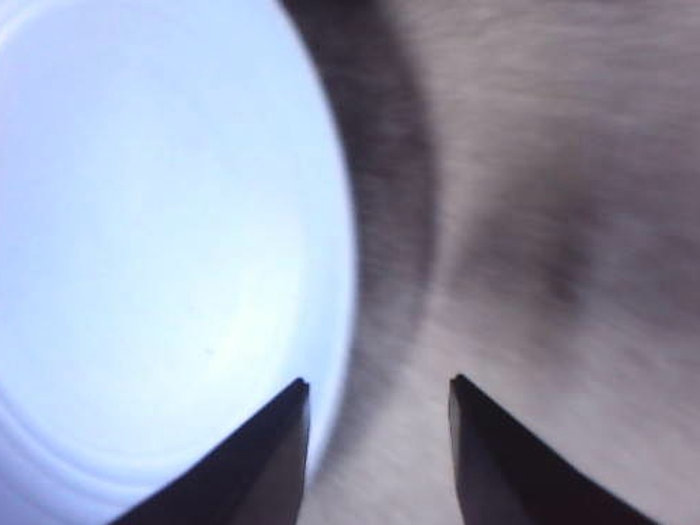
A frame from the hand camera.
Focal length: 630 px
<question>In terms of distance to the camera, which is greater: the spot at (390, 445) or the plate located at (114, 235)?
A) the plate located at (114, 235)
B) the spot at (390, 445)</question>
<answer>A</answer>
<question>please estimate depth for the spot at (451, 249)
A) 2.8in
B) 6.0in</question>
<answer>B</answer>
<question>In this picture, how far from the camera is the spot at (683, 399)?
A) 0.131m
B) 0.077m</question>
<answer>A</answer>
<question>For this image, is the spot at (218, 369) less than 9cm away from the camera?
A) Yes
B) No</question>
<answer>B</answer>
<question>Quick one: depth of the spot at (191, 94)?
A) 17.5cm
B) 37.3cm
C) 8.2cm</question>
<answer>A</answer>
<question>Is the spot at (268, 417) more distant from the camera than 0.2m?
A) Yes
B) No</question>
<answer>B</answer>
